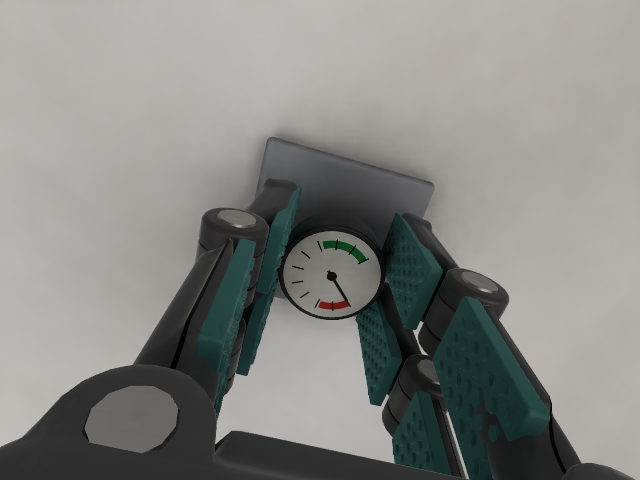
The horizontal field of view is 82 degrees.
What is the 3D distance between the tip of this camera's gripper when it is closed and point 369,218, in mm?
37

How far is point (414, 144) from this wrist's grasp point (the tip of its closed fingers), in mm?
64

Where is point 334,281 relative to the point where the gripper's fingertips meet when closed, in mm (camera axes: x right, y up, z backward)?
(1, -1, -1)

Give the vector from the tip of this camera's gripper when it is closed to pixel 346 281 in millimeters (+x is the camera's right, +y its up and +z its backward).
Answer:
(5, -1, -1)

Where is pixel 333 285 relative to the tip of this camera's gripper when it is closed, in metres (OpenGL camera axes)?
(0.001, -0.002, -0.001)

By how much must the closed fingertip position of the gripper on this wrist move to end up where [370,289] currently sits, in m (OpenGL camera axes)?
(0.014, -0.004, -0.002)

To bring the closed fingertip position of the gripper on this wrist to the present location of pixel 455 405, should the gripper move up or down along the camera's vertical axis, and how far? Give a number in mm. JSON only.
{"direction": "down", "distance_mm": 20}

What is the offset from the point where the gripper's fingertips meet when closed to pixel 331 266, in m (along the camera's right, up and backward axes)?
(0.000, 0.004, 0.002)

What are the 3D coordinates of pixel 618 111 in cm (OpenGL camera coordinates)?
(11.4, 4.9, -14.0)

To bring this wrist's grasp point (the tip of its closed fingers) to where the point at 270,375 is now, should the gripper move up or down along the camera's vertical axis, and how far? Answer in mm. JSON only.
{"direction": "down", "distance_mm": 58}

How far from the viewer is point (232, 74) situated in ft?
0.453

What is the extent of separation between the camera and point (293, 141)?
0.147 m

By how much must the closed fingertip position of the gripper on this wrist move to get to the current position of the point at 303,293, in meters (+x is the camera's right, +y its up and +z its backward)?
(-0.010, -0.006, -0.003)

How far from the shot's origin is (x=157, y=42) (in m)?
0.135

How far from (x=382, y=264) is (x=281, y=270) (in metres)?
0.035

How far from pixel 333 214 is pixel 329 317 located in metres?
0.038

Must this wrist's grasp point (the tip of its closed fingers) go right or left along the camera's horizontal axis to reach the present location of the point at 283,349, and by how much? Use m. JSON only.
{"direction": "left", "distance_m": 0.023}

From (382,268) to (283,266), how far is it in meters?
0.034

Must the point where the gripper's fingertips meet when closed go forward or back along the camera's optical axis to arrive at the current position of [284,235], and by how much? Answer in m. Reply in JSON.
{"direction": "back", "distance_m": 0.034}

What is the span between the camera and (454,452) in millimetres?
82
